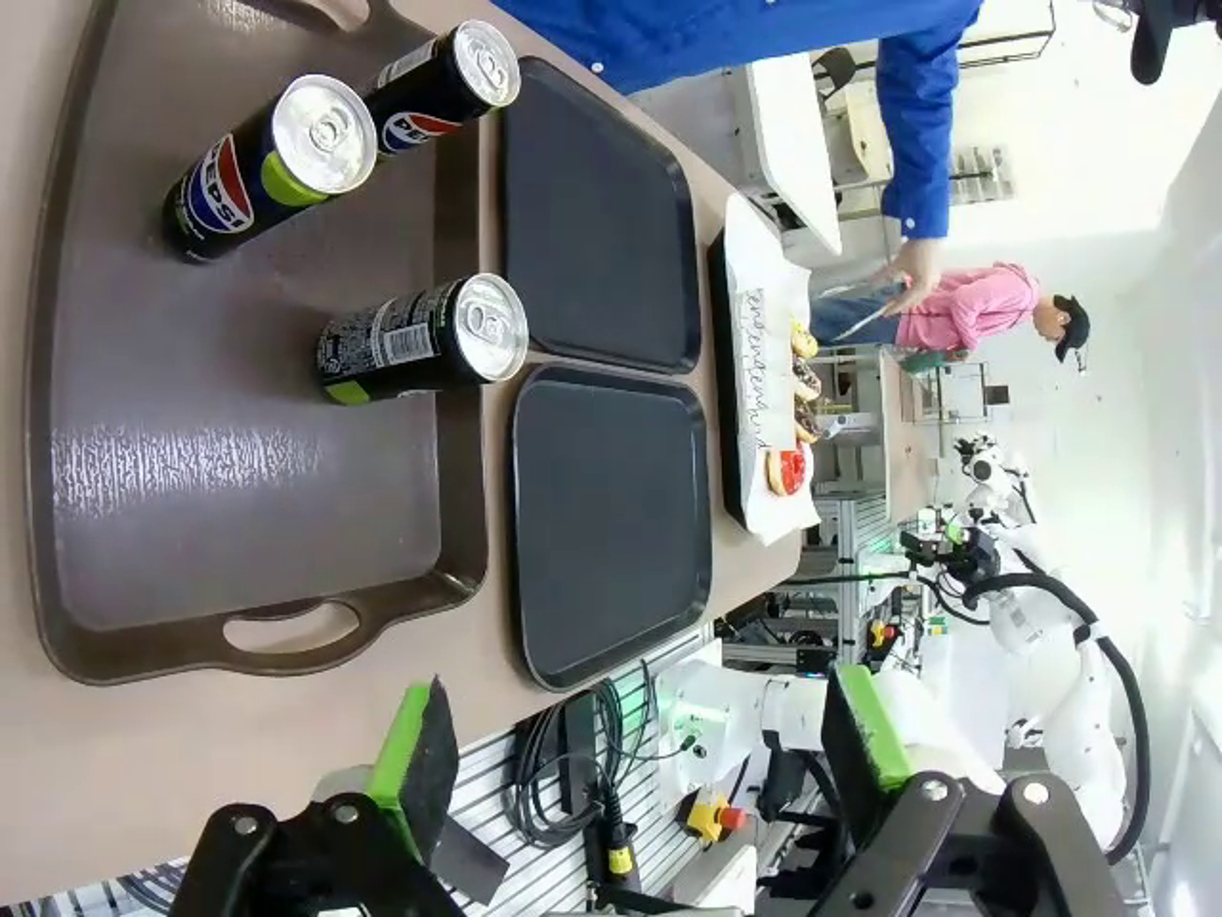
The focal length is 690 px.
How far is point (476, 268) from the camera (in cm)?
44.3
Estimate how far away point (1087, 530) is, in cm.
377.3
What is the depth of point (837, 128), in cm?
393.3
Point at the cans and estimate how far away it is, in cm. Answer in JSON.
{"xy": [421, 341], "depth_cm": 30.6}
